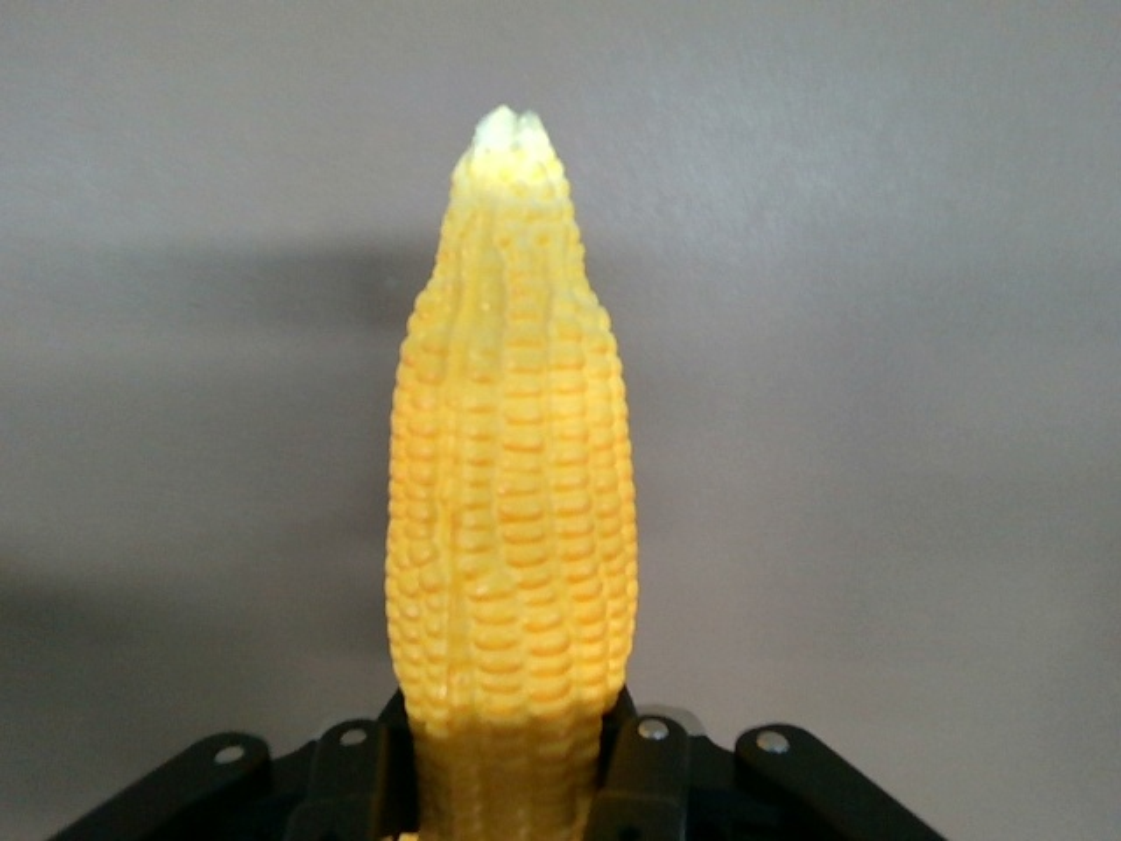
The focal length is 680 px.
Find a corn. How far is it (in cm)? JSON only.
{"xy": [512, 573], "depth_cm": 11.4}
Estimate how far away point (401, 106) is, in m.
0.244
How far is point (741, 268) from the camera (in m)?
0.256
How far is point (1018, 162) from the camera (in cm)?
24.3
